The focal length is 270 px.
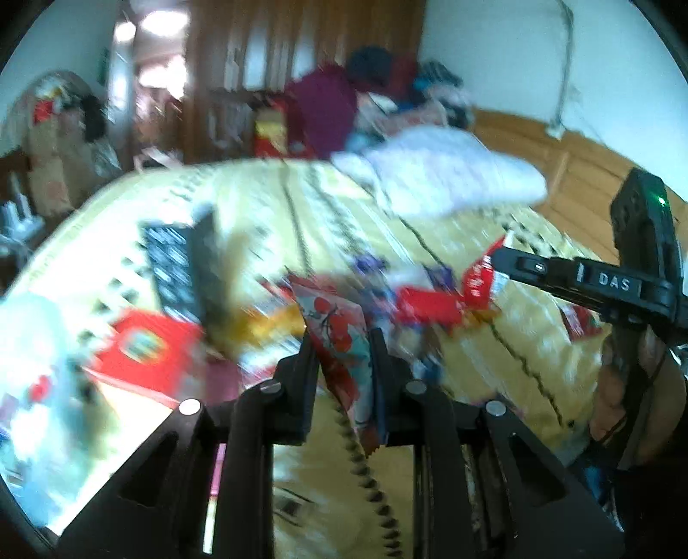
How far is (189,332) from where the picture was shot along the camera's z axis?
0.178 metres

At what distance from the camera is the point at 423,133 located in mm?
1168

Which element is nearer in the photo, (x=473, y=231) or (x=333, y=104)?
(x=473, y=231)

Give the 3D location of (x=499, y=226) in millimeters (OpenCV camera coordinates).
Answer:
(522, -153, 737)

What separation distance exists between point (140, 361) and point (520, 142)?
1.517m

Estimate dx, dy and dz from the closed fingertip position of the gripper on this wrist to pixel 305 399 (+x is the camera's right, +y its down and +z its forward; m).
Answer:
(-0.010, 0.004, -0.056)

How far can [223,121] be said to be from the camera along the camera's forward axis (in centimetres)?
160.7

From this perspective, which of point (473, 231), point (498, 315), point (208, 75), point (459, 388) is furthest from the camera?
point (208, 75)

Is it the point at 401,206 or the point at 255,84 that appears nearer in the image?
the point at 401,206

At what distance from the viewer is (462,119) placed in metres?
1.267

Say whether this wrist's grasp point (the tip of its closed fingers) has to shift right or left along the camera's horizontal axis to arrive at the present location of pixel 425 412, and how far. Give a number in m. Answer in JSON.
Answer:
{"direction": "right", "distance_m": 0.024}

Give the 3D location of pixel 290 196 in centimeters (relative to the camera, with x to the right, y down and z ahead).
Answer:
(-16.5, -25.9, 85.0)

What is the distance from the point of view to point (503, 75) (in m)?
0.963

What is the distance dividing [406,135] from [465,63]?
0.843 metres

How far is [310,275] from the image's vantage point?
51.8 cm

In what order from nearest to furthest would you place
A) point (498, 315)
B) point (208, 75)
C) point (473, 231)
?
point (498, 315)
point (473, 231)
point (208, 75)

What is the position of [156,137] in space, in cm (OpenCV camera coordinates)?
(-236.0, -174.6, 245.1)

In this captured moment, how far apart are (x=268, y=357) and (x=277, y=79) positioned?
6.624 feet

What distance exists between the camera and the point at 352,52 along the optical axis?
1.472 meters

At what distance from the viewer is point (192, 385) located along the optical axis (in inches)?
5.95

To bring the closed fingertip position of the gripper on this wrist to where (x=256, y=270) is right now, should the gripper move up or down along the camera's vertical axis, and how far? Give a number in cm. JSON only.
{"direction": "up", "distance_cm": 4.0}

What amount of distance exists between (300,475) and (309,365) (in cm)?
23.0

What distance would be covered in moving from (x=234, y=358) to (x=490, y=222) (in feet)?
2.741

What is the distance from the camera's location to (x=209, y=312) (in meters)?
0.326

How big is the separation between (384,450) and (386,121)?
1.526m

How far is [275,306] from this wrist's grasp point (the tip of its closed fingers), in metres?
0.264

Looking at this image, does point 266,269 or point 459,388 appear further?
point 266,269
